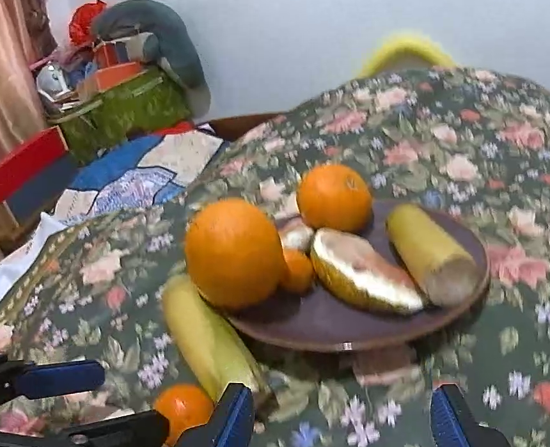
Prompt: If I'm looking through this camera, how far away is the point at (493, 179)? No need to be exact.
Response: Around 38 centimetres.

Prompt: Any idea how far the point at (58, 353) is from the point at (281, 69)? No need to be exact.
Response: Around 148 centimetres.

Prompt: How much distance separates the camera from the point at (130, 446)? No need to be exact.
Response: Around 14 centimetres.

